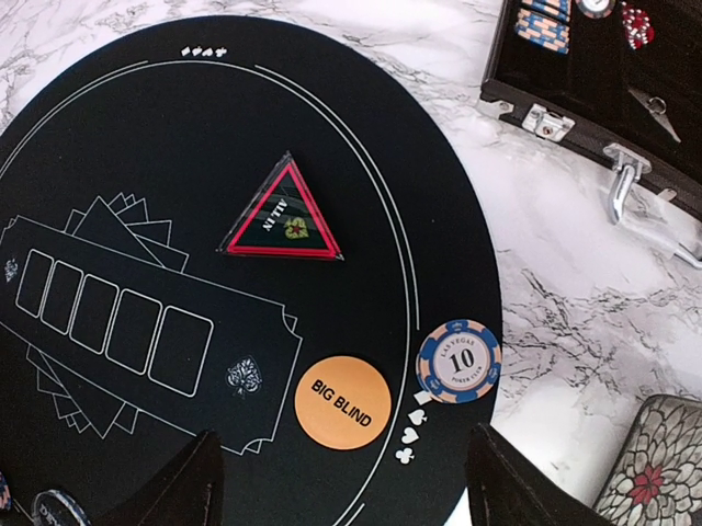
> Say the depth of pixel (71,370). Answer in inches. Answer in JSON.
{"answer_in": 8}
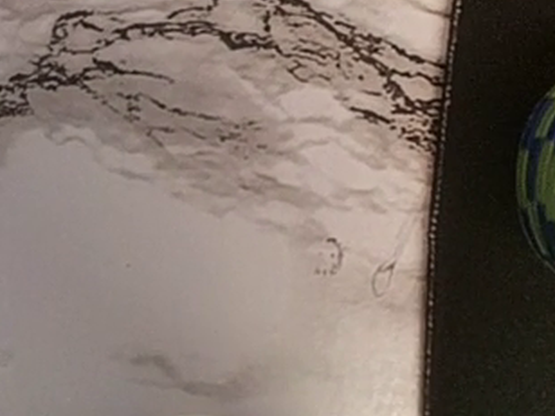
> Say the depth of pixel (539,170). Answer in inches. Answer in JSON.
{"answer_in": 4}
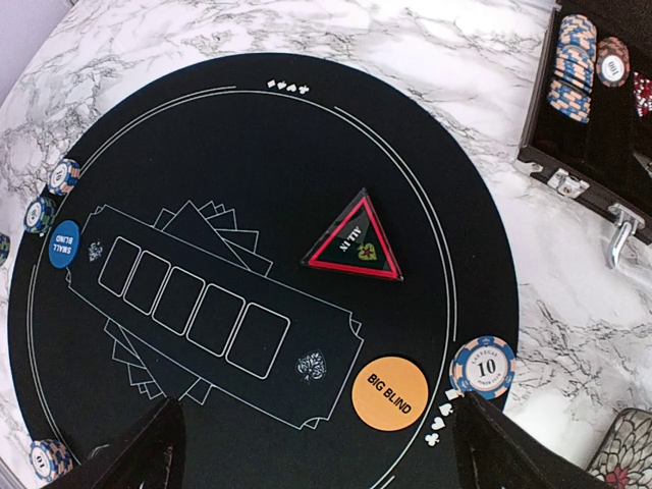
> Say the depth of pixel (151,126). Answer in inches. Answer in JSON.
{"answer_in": 12}
